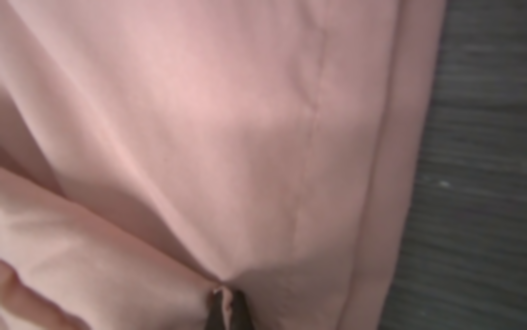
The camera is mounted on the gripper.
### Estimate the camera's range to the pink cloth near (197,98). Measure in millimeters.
75 millimetres from the camera.

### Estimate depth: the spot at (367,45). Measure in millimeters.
Roughly 68 millimetres from the viewpoint.

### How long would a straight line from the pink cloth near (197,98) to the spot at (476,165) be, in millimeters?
My estimate is 82 millimetres.

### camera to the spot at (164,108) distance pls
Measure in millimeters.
Roughly 78 millimetres.

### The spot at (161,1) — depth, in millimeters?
Depth: 70 millimetres.

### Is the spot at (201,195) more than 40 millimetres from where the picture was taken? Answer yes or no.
Yes.

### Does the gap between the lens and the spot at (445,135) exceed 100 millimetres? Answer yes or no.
No.

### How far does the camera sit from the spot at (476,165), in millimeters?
74 millimetres or so.

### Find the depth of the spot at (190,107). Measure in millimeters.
It's 76 millimetres away.

